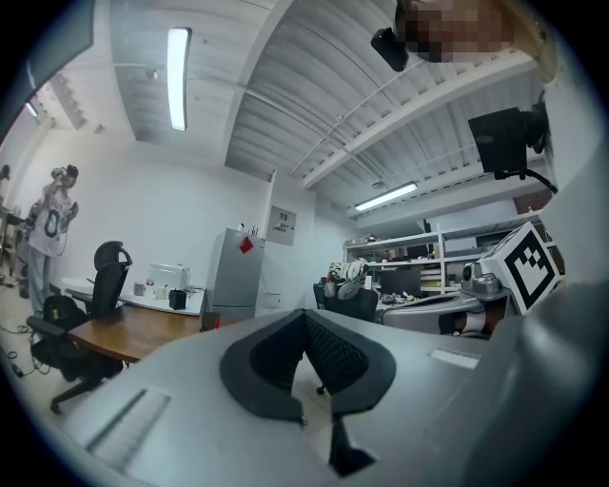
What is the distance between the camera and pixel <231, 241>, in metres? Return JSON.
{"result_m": 1.48}
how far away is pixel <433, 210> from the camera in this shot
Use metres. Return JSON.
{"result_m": 2.46}
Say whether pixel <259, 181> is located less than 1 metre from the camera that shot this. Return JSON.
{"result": false}
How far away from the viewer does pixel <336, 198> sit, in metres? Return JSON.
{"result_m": 3.30}
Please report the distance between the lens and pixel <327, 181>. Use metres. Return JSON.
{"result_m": 2.73}
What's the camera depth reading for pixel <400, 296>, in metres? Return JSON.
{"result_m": 1.81}
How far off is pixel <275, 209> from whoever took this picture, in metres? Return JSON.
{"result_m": 2.32}
